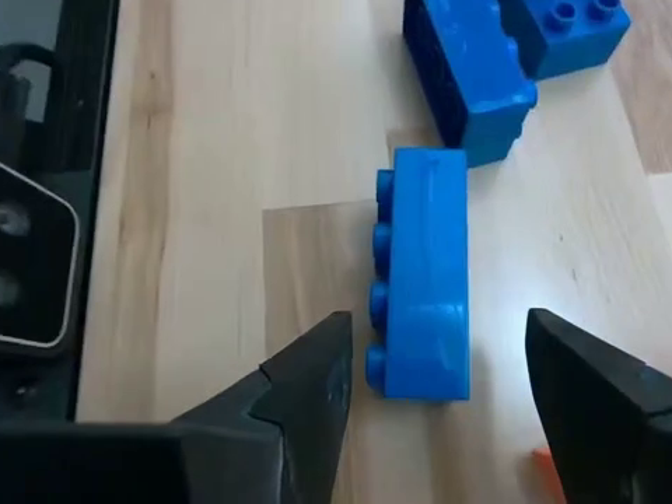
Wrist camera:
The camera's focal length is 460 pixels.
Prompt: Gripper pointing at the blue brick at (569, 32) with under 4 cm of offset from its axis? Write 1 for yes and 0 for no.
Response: 0

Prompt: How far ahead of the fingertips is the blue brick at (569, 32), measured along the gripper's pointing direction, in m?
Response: Looks like 0.070 m.

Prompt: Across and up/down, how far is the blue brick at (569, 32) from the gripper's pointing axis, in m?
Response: To center the blue brick at (569, 32) on the tool axis, the gripper moves 0.047 m right and 0.072 m up.

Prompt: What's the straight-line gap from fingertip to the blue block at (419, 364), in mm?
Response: The fingertips are 9 mm from the blue block at (419, 364).

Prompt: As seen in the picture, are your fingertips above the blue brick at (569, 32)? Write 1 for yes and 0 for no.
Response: 0.

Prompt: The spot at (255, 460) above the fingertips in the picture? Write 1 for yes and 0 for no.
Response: 0.

